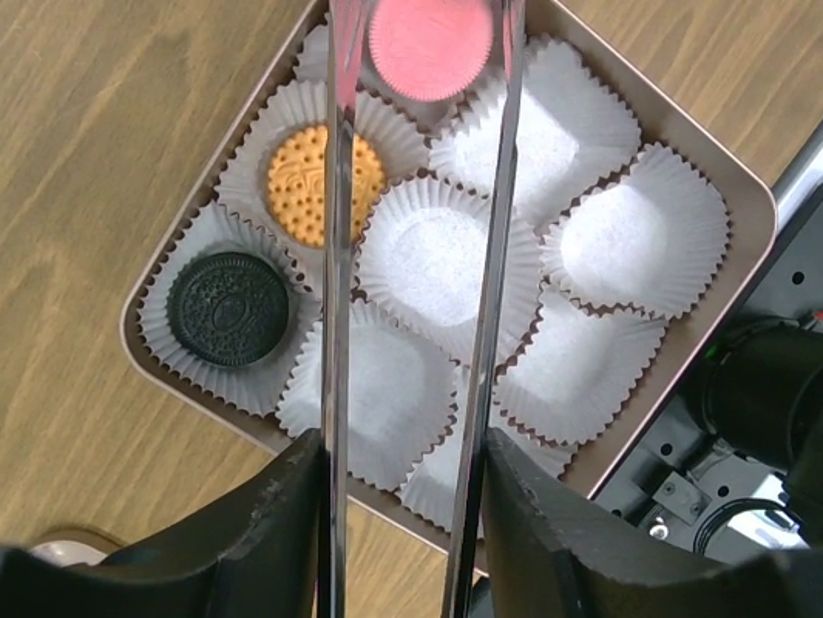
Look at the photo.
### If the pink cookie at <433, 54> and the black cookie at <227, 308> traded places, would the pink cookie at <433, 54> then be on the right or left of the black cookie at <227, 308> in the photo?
Left

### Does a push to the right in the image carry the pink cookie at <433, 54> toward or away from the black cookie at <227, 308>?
Away from

